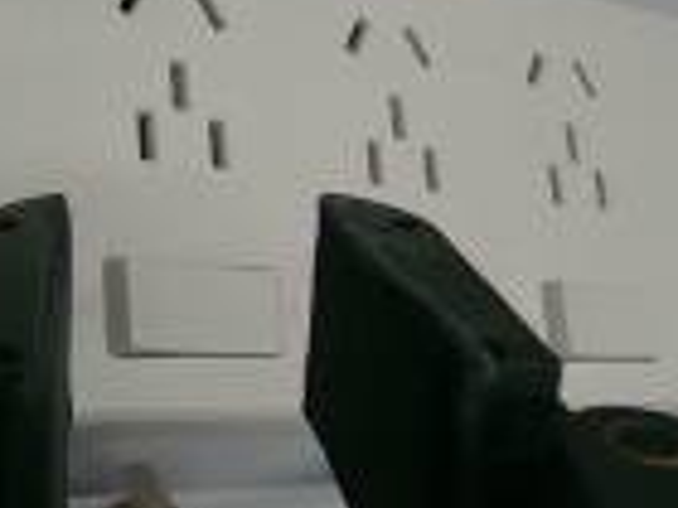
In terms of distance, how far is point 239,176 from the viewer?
0.168 meters

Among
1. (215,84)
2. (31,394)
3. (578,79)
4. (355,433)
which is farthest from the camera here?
(578,79)

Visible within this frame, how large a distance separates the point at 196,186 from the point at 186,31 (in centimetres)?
2.6

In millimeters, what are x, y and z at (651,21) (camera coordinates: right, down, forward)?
(65, -50, 244)

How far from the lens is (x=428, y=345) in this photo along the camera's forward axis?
0.087 m

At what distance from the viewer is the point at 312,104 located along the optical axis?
0.181 meters

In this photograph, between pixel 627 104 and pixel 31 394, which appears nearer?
pixel 31 394

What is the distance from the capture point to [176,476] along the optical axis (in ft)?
0.568

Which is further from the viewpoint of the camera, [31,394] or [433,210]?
[433,210]

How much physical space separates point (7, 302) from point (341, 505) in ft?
0.398

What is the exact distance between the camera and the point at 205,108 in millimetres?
167

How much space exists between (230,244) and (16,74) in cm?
4.2

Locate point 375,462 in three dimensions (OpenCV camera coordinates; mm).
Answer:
(3, 19, 97)

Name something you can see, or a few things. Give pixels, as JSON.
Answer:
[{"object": "strip", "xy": [307, 181]}]

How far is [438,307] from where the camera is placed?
8.8cm

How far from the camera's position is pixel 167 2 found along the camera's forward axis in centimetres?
16.8

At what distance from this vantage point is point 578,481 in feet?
0.246
